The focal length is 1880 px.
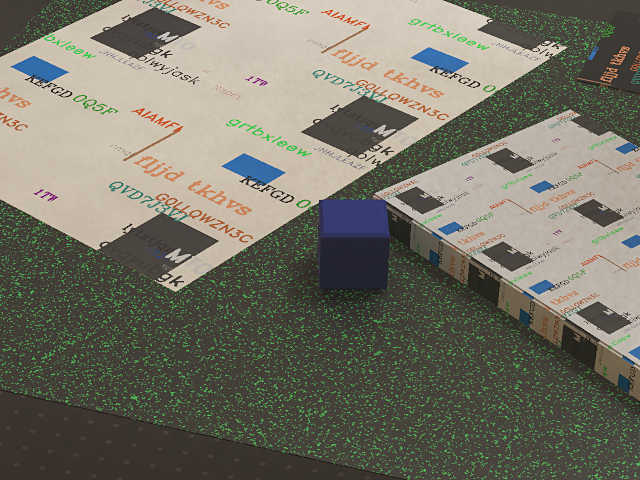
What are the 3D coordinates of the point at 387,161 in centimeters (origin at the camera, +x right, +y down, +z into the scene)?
(3.2, -3.7, 88.4)

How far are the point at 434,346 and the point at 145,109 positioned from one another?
0.230 meters

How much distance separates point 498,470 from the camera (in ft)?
2.298

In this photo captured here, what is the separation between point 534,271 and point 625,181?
87 mm

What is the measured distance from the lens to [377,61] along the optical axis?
0.966 m

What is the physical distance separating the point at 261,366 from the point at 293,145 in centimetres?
17.3

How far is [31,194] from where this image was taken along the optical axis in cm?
85.2

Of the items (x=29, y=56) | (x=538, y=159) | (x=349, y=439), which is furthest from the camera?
(x=29, y=56)

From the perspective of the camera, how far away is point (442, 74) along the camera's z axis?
37.62 inches

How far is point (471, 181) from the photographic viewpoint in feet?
2.763

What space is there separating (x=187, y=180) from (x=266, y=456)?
970mm

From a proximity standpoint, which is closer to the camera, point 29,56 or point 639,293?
point 639,293

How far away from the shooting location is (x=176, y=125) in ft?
2.975

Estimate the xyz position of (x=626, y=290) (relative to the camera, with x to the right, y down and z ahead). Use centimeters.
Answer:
(12.6, 2.1, 77.4)

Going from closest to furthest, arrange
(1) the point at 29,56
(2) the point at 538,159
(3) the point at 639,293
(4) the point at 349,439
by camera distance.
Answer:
(4) the point at 349,439
(3) the point at 639,293
(2) the point at 538,159
(1) the point at 29,56

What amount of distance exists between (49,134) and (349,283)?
18.9cm

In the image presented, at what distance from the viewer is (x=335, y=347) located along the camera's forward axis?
29.99 inches

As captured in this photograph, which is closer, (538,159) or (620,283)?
(620,283)

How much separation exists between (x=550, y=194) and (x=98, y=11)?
11.71 inches

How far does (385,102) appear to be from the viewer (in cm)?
93.0

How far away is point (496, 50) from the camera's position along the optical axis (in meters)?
0.979

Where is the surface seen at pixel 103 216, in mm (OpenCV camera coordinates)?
(-97, -10, 838)
